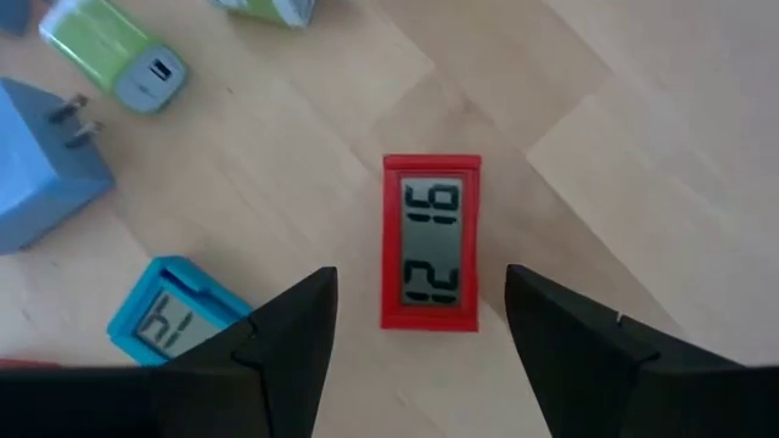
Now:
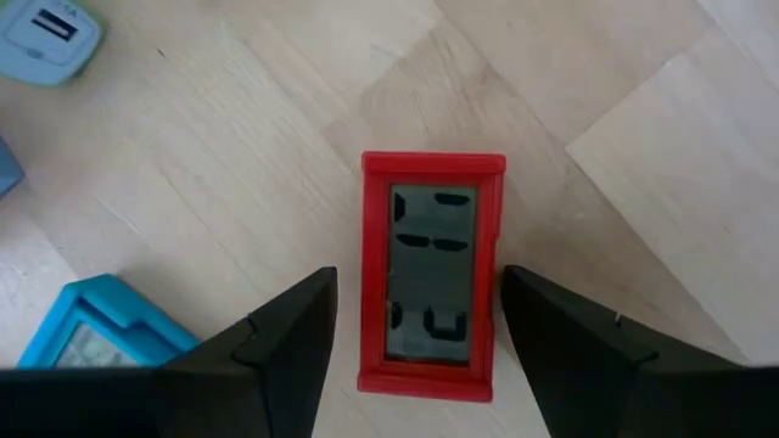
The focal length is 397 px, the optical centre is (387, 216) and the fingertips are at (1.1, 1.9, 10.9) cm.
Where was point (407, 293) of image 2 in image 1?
[414, 256]
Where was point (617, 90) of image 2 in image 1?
[555, 114]
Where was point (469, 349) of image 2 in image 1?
[460, 295]
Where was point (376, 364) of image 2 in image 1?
[393, 308]
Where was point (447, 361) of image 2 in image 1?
[444, 304]
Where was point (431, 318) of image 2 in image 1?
[432, 273]
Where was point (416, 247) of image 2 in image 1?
[421, 222]
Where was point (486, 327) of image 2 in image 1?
[472, 279]
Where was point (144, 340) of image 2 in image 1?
[209, 303]
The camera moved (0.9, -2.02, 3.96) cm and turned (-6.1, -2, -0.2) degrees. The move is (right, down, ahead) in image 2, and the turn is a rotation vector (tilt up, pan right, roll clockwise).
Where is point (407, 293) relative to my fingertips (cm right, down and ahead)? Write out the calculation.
Match in image 1: (414, 256)
Lens distortion: small
Corrected for the turn = (414, 256) rotated by (6.1, 2, 0.2) degrees = (428, 214)
Parallax in y = 214 - 293 = -79 px
Pixels from centre = 214 - 216 = -2 px
Depth = (focal length × move down - pixels from centre × move ahead) / parallax = (397 × (-2.02) - (-2) × 3.96) / (-79) = (-801.94 - (-7.92)) / (-79) = -794.02 / (-79) = 10.1 cm
Right of the camera = (x - centre x) × depth / focal length = (407 - 387) × 10.1 / 397 = 0.5 cm
Down from the camera = (y - centre y) × depth / focal length = (293 - 216) × 10.1 / 397 = 2.0 cm
Offset = (right, down, depth) - fingertips = (0.5, 2.0, 10.1) - (1.1, 1.9, 10.9) = (-0.6, 0.1, -0.8) cm
Between the fingers? yes
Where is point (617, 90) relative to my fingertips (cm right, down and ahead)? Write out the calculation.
Match in image 1: (555, 114)
Lens distortion: small
Corrected for the turn = (555, 114) rotated by (6.1, 2, 0.2) degrees = (578, 66)
Parallax in x = 578 - 617 = -39 px
Pixels from centre = 578 - 387 = 191 px
Depth = (focal length × move right - pixels from centre × move ahead) / parallax = (397 × 0.9 - 191 × 3.96) / (-39) = (357.3 - 756.36) / (-39) = -399.06 / (-39) = 10.2 cm
Right of the camera = (x - centre x) × depth / focal length = (617 - 387) × 10.2 / 397 = 5.9 cm
Down from the camera = (y - centre y) × depth / focal length = (90 - 216) × 10.2 / 397 = -3.2 cm
Offset = (right, down, depth) - fingertips = (5.9, -3.2, 10.2) - (1.1, 1.9, 10.9) = (4.8, -5.1, -0.7) cm
Between the fingers? no
